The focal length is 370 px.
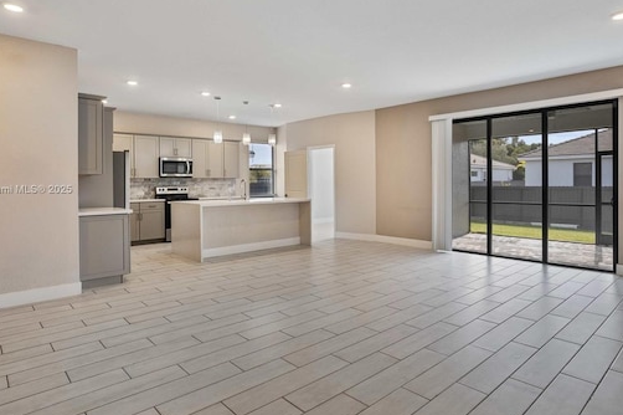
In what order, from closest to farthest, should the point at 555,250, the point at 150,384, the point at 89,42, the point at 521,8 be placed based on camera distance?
the point at 150,384
the point at 521,8
the point at 89,42
the point at 555,250

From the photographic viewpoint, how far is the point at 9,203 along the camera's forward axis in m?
3.87

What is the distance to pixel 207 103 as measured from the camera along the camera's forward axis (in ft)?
23.8

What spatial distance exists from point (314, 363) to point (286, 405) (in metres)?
0.53

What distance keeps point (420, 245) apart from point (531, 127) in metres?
2.82

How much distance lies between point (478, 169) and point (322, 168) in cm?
535

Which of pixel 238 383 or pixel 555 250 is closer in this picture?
pixel 238 383

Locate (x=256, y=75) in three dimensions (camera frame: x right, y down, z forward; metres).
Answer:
(-0.81, -1.95, 5.35)

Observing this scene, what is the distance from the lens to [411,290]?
4.46m

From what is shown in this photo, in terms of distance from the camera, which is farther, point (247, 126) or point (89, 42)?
point (247, 126)

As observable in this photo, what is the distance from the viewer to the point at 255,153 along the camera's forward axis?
33.7 feet

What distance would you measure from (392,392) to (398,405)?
0.46ft

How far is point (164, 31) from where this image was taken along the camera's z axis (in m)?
3.76

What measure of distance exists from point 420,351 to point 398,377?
1.49 ft

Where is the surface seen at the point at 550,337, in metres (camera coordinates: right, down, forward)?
(1.98, 1.07, 3.15)

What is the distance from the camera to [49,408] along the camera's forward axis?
2.18 meters

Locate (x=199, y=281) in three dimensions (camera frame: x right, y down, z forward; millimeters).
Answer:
(-1469, 955, 4895)

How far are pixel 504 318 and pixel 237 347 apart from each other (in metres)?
2.46

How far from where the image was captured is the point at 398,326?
11.0ft

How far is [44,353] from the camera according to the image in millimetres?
2870

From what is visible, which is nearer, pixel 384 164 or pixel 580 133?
pixel 580 133

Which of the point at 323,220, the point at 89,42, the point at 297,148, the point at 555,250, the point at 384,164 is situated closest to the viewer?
the point at 89,42

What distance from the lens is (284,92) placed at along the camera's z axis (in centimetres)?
643
